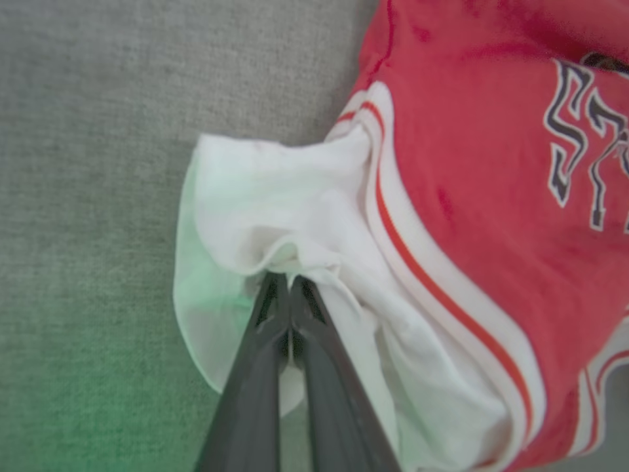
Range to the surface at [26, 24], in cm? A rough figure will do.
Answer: 8 cm
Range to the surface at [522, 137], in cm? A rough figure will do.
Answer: 13 cm
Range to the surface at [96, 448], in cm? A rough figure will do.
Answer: 8 cm
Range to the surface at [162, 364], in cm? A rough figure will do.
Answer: 8 cm
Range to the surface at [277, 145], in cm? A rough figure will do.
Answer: 9 cm
